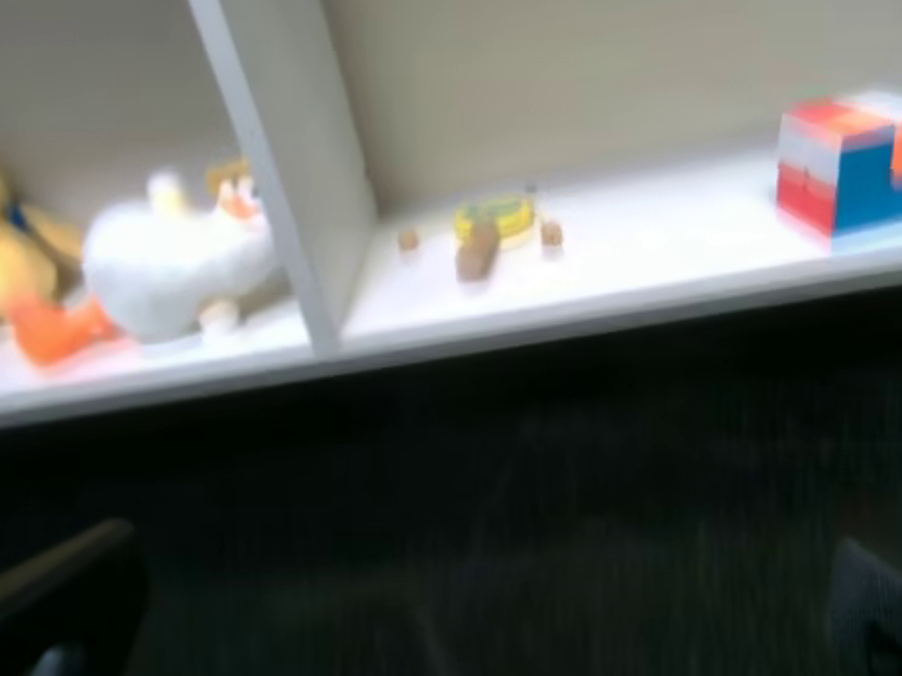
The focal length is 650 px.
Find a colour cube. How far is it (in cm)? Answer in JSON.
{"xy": [861, 148], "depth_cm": 28.5}
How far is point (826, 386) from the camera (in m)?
0.352
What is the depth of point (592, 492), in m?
0.322
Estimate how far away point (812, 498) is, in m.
0.292
